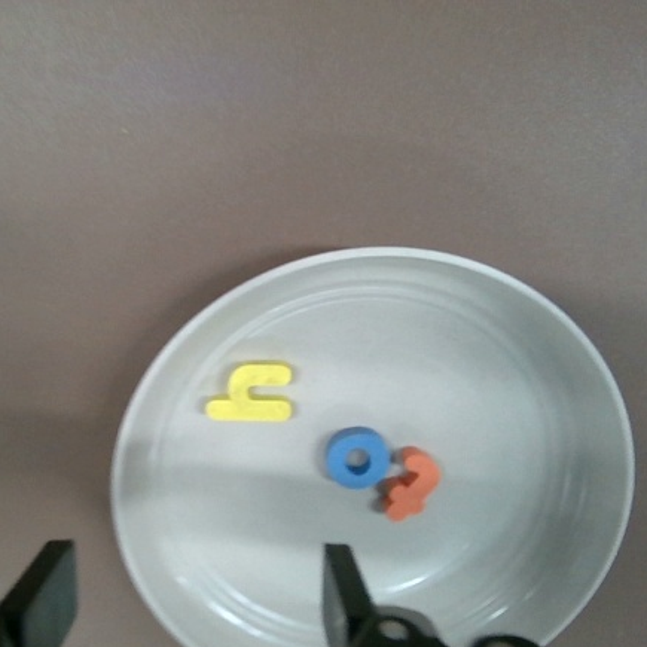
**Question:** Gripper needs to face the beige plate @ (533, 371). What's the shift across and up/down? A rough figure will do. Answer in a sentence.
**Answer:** To line the gripper up with the beige plate @ (533, 371), it should move 0.12 m right and 0.05 m up.

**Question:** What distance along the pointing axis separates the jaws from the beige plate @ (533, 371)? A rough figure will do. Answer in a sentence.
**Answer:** Ignoring sideways offset, the beige plate @ (533, 371) is ahead of the fingertips along the approach axis by 0.06 m.

